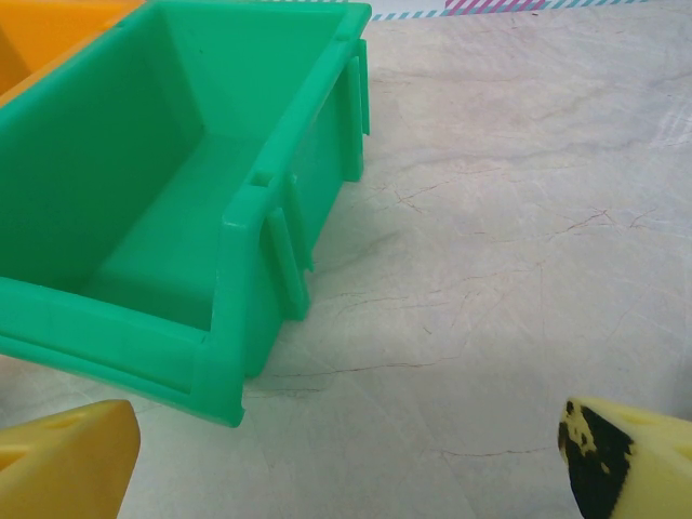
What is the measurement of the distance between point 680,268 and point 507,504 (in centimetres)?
12.8

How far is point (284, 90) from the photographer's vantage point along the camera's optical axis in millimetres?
232

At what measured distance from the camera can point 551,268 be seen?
0.188 metres

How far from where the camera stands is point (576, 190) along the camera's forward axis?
216mm

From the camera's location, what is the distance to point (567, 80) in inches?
11.01

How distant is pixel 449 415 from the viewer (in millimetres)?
153

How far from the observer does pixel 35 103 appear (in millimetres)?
163

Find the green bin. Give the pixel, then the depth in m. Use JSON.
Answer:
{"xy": [173, 195], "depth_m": 0.238}

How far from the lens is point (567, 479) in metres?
0.136

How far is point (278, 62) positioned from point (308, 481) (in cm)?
19.5

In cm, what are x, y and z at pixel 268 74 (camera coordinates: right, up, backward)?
(-3.9, 10.0, -22.7)

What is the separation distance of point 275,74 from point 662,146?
215 millimetres

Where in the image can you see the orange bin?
(43, 32)

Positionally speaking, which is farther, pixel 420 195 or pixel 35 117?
pixel 420 195

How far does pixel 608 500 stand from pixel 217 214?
0.656ft

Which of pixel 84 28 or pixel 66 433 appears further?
pixel 84 28

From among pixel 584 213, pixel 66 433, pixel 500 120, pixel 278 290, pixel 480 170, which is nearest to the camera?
pixel 66 433

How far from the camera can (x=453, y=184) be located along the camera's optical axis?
0.745 feet

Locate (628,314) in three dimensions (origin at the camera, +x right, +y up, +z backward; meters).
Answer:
(0.117, -0.021, -0.170)
